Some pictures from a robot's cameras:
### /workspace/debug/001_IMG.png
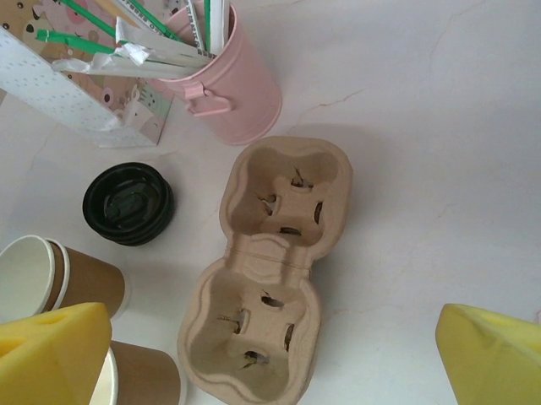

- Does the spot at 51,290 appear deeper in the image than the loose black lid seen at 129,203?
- No.
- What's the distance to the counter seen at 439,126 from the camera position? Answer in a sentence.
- The counter seen at 439,126 sits about 11.8 inches away.
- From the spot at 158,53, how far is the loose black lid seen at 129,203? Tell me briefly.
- Around 8.4 inches, point to point.
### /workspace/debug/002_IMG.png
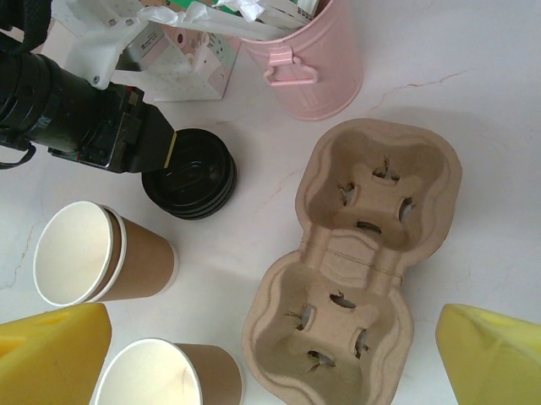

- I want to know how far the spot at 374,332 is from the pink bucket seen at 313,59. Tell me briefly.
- Best guess: 8.3 inches.
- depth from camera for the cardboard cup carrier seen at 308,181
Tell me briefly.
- 10.1 inches, roughly.
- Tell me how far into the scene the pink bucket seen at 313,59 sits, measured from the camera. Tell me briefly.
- Maybe 10.2 inches.
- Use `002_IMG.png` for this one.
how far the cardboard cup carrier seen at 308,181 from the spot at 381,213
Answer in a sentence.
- It comes to 2.7 inches.
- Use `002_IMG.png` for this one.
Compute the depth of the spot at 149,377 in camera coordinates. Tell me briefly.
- Close to 9.3 inches.
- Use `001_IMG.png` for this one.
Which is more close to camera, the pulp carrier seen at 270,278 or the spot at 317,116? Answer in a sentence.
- That's the pulp carrier seen at 270,278.
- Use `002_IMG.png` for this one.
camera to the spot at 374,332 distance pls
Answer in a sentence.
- I'd estimate 9.3 inches.
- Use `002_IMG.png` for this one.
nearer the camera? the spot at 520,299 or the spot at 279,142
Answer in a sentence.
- The spot at 520,299 is closer to the camera.
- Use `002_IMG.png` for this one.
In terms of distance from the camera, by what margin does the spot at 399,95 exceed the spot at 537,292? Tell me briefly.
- Around 3.3 inches, I think.
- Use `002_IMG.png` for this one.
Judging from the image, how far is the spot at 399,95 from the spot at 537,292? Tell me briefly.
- Straight line: 7.7 inches.
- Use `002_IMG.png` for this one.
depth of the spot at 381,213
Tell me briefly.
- 10.7 inches from the camera.
